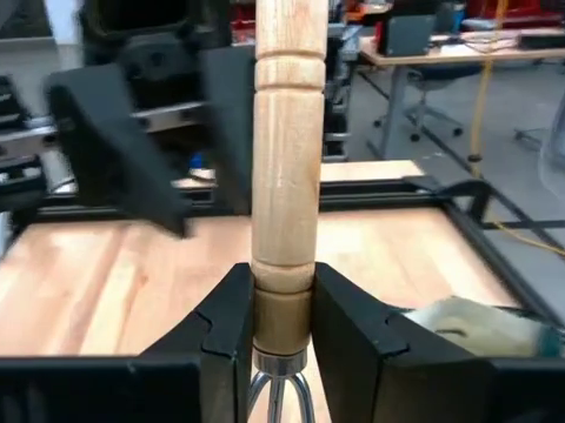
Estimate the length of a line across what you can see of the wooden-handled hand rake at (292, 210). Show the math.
Physical span ≈ 1.7 cm
Edge pixels: (252, 210), (318, 211)
Span in the image = √((318 - 252)² + (211 - 210)²) = 66 px
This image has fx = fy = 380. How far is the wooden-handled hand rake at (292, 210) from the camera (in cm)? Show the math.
Depth = focal length · physical span / span in the image = 380 · 1.7 / 66 = 9.8 cm
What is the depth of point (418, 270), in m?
0.534
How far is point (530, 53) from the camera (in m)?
1.979
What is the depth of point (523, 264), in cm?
177.1
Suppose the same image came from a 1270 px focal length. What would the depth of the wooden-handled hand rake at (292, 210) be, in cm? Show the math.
Depth = focal length · physical span / span in the image = 1270 · 1.7 / 66 = 32.7 cm
